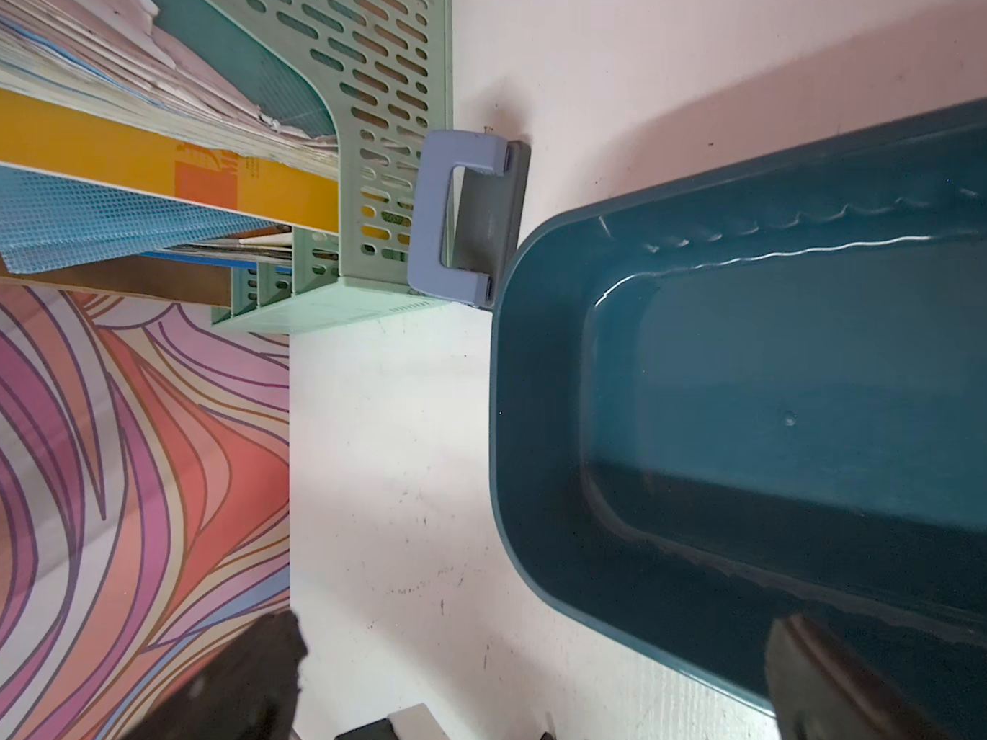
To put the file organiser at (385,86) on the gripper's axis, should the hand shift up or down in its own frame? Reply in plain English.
In the gripper's own frame, pointing straight at the file organiser at (385,86) requires the gripper to move up.
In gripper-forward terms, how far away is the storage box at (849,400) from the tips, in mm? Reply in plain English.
The forward distance from the fingertips along the gripper's pointing direction to the storage box at (849,400) is 109 mm.
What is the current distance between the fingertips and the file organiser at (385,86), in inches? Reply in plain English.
The file organiser at (385,86) is located 14.4 in from the end effector's fingertips.
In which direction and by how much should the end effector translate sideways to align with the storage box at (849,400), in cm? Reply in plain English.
Compared with the fingertips, the storage box at (849,400) sits off to the side by 12.3 cm to the right.
